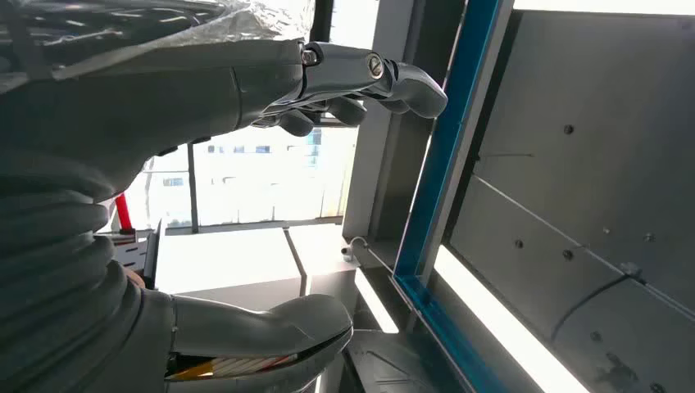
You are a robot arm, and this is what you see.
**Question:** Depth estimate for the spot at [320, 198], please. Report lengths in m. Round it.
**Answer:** 4.10 m

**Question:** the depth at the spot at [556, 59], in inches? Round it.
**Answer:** 80 in

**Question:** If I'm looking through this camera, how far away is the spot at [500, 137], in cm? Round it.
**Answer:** 242 cm

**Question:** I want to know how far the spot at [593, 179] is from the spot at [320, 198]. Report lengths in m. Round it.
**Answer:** 2.75 m

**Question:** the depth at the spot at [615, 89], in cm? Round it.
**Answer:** 177 cm

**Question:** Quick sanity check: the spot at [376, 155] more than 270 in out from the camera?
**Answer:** no

